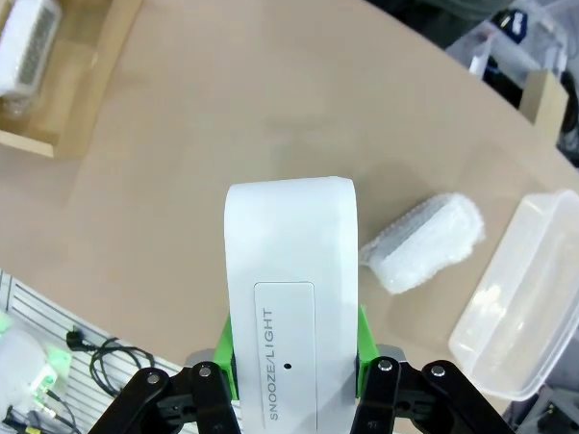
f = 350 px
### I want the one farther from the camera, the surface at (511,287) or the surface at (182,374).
The surface at (511,287).

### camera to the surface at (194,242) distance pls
45.8 cm.

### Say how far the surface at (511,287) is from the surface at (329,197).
44.3 cm.

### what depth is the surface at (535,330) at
50.8 cm.

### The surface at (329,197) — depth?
10.7 cm.

